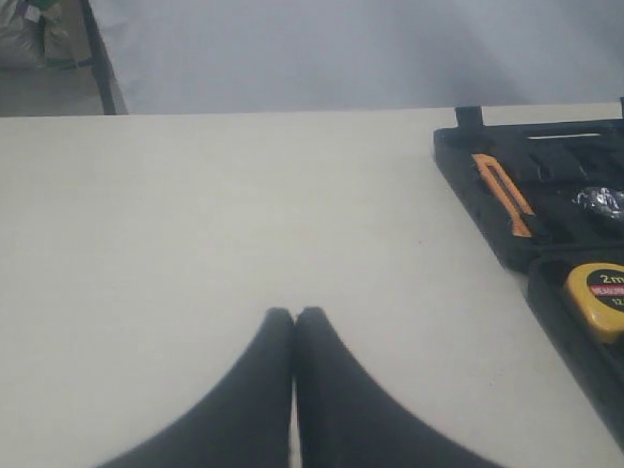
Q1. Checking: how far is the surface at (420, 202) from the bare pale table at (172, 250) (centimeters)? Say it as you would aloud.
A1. twenty-one centimetres

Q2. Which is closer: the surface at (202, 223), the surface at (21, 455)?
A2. the surface at (21, 455)

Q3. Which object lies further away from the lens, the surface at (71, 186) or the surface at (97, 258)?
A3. the surface at (71, 186)

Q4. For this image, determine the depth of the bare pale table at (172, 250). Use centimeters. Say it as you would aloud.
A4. forty-three centimetres

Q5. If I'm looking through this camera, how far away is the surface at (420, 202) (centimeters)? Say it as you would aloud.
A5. forty-five centimetres

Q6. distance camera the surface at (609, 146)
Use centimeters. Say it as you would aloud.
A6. forty-seven centimetres

